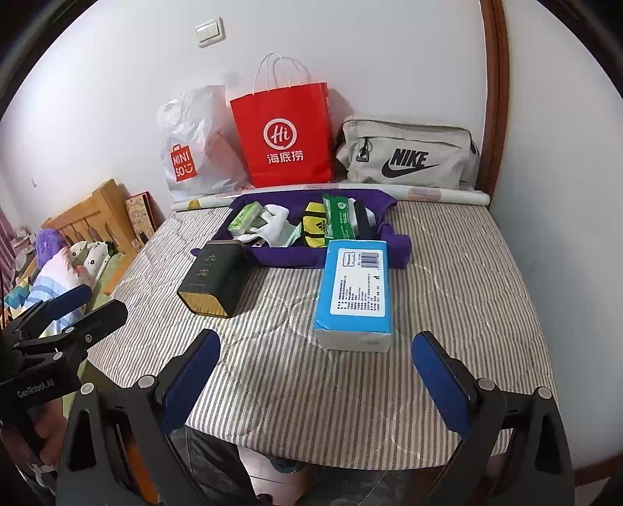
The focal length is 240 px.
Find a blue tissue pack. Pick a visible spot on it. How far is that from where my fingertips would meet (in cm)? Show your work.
Where the fingertips would meet: pixel (318, 331), depth ≈ 12.9 cm
Blue tissue pack: pixel (353, 310), depth ≈ 27.3 cm
Ahead = object depth − fingertip depth = 27.3 − 12.9 = 14.4 cm
Right of the fingertips ≈ 4.2 cm
Down from the fingertips ≈ 1.6 cm
Distance = √(ahead² + right² + down²) = √(14.4² + 4.2² + 1.6²) = 15.1 cm
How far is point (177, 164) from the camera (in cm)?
54.0
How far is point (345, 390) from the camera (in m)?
0.262
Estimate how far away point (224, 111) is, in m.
0.512
